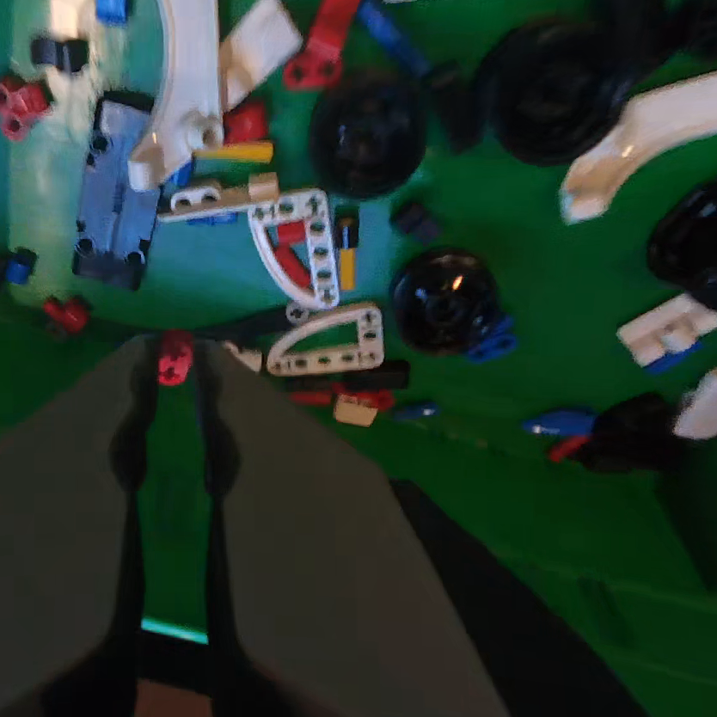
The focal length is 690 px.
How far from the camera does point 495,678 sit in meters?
0.07

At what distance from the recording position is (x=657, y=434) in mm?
270

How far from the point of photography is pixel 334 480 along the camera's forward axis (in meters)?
0.10

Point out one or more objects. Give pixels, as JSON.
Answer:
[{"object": "small red connector", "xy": [175, 360]}]

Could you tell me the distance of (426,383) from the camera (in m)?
0.26

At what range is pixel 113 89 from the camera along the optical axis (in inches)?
7.49
